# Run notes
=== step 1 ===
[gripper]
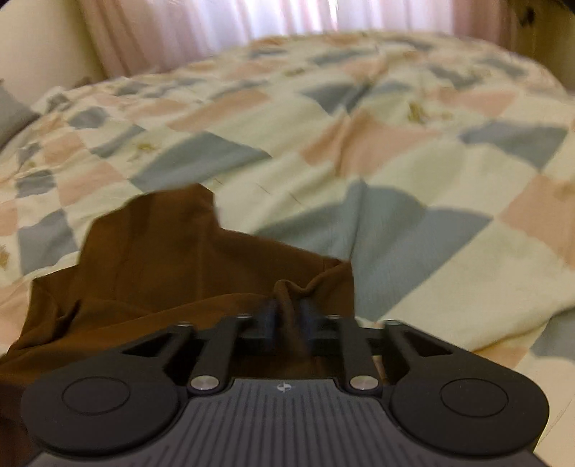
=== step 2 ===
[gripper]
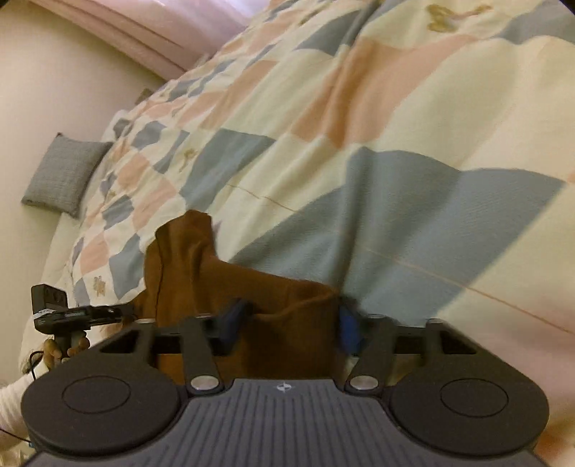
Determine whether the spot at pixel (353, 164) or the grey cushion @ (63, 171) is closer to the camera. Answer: spot at pixel (353, 164)
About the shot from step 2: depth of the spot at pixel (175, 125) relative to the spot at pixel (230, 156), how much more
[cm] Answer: 30.5
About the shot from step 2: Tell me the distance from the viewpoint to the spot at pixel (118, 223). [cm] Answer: 57.6
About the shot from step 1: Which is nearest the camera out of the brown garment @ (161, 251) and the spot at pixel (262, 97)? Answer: brown garment @ (161, 251)
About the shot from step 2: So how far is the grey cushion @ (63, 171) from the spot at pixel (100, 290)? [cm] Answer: 87.5
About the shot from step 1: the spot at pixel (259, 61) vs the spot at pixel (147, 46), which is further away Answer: spot at pixel (147, 46)
